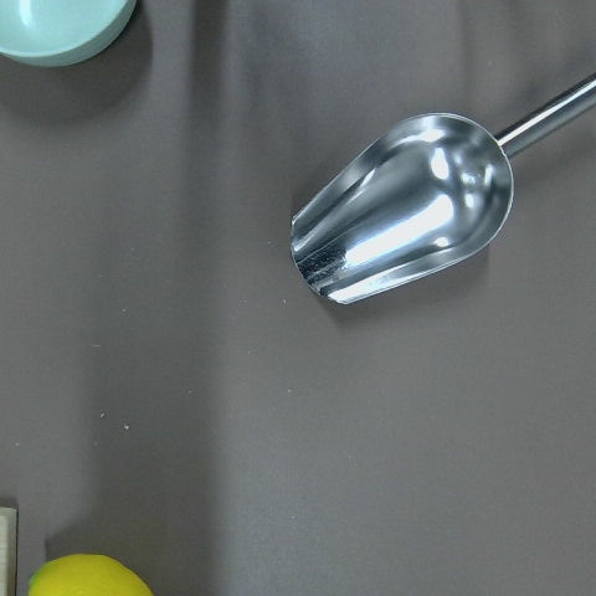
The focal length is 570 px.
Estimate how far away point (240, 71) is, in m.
0.42
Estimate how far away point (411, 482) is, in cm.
39.5
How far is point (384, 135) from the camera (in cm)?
38.1
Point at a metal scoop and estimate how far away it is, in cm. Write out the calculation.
Location: (424, 199)
Edge pixels: (426, 114), (506, 217)
Size in pixels = √((506 - 426)² + (217 - 114)²) = 130 px
Real size ≈ 8.4 cm
Distance = focal length × real size / size in pixels = 570 × 8.4 / 130 = 36.8 cm
